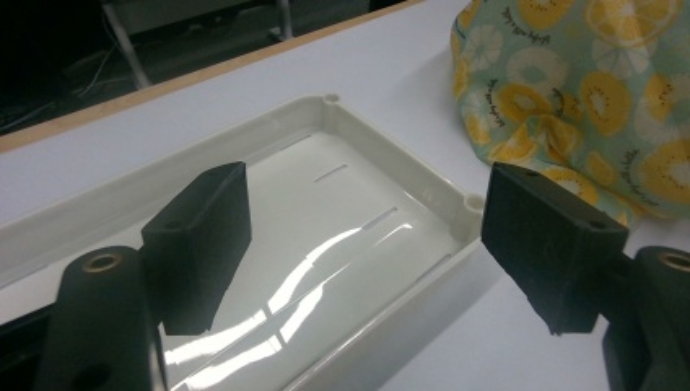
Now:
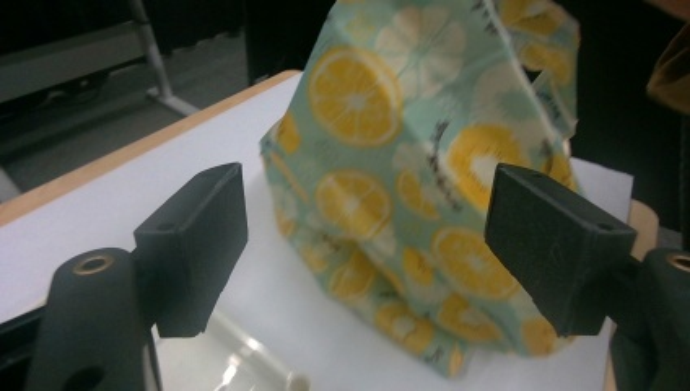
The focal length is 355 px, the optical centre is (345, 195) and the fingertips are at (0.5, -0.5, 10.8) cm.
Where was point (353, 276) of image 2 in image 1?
[515, 147]
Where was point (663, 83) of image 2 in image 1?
out of view
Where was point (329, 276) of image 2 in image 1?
[490, 147]
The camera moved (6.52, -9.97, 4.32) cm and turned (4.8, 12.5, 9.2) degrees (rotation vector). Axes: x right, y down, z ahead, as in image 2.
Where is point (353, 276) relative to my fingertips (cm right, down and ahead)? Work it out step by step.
Match in image 1: (515, 147)
Lens distortion: small
With the camera's turn undone = (515, 147) rotated by (-4.8, -12.5, -9.2) degrees = (420, 161)
Parallax in y = 161 − 276 = -115 px
Pixels from centre = 161 − 195 = -34 px
Depth = (focal length × move down − pixels from centre × move ahead) / parallax = (355 × (-9.97) − (-34) × 4.32) / (-115) = (-3539.35 − (-146.88)) / (-115) = -3392.47 / (-115) = 29.5 cm
Right of the camera = (x − centre x) × depth / focal length = (353 − 345) × 29.5 / 355 = 0.7 cm
Down from the camera = (y − centre y) × depth / focal length = (276 − 195) × 29.5 / 355 = 6.7 cm
Offset = (right, down, depth) − fingertips = (0.7, 6.7, 29.5) − (0.5, -0.5, 10.8) = (0.2, 7.2, 18.7) cm
Is that point where the fingertips would close? no
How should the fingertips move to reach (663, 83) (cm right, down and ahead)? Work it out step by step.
Match in image 1: out of view, so can't triangulate
Estimated depth ≈ 24.6 cm
Right of the camera ≈ 22.3 cm
Down from the camera ≈ -7.8 cm
Offset = (right, down, depth) − fingertips = (22.3, -7.8, 24.6) − (0.5, -0.5, 10.8) = (21.8, -7.3, 13.8) cm
Is that point where the fingertips would close? no
